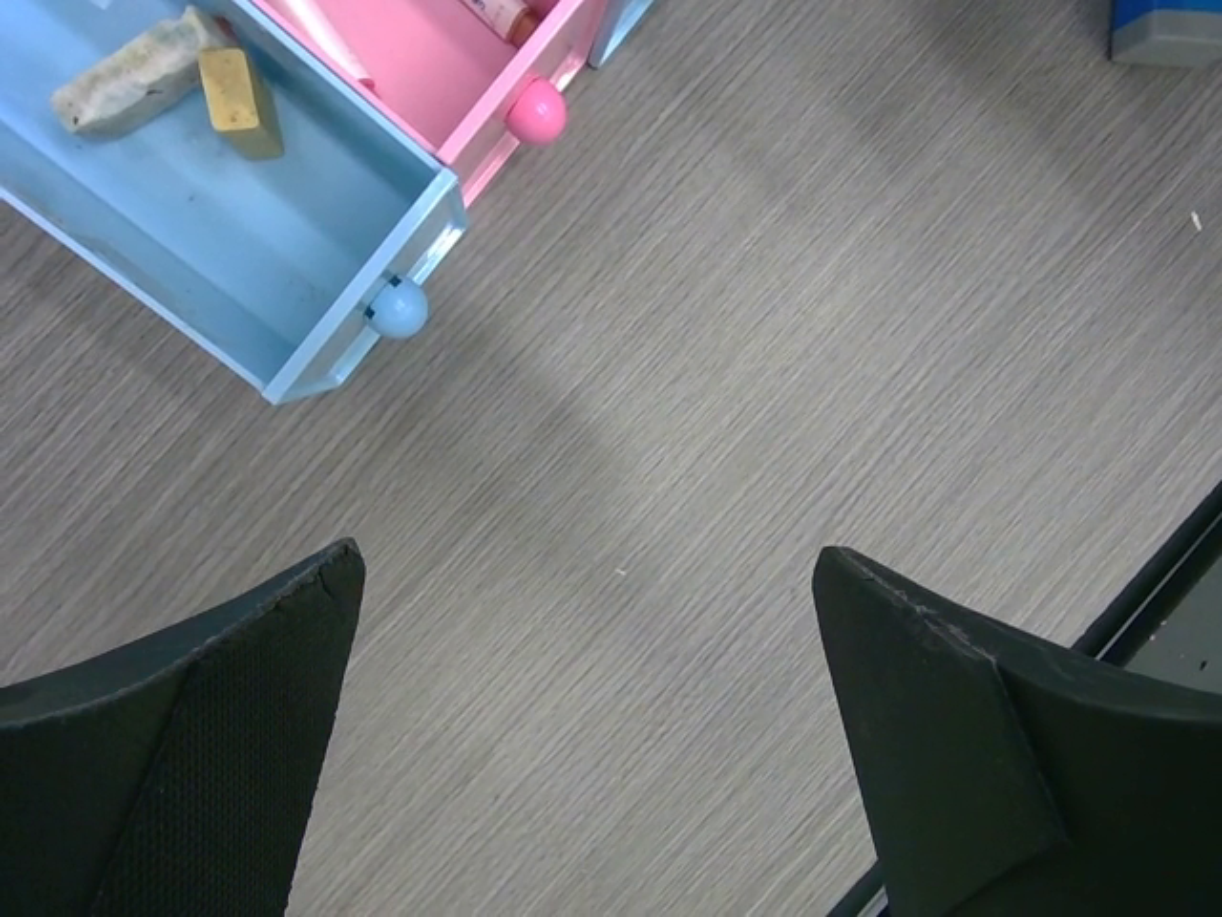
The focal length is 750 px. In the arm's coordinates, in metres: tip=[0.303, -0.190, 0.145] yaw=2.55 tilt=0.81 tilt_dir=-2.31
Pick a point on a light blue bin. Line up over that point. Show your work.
Light blue bin: pixel (277, 262)
Going straight down, the gripper lands at: (545, 485)
Error right in the image: about -0.090 m
Error up in the image: about 0.078 m
Image right, in the arm's axes = (cos(yaw), sin(yaw)) = (cos(2.55), sin(2.55)) = (-0.830, 0.558)
Image up, in the arm's axes = (-sin(yaw), cos(yaw)) = (-0.558, -0.830)
Move = error right * image right + error up * image up = -0.090 * (-0.830, 0.558) + 0.078 * (-0.558, -0.830) = (0.031, -0.115) m
Goal = tip + move = (0.303, -0.190) + (0.031, -0.115) = (0.334, -0.305) m
Length of the move = sqrt(0.031^2 + (-0.115)^2) = 0.119 m
Already lined up (within 0.02 m)? 0.119 >= 0.02, so no
